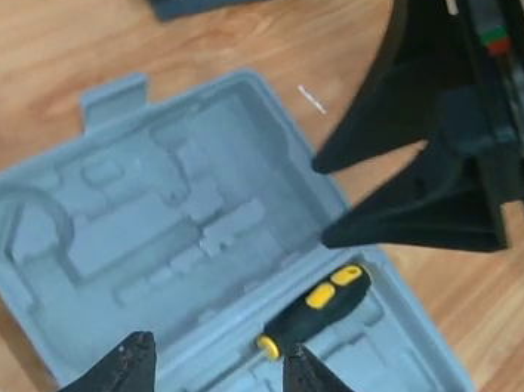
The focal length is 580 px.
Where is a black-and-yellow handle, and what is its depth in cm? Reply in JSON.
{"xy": [339, 292], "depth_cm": 32.6}
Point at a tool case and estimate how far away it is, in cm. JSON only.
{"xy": [172, 222], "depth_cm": 31.3}
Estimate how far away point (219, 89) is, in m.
0.349
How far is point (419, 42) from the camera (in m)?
0.220
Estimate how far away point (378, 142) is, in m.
0.270
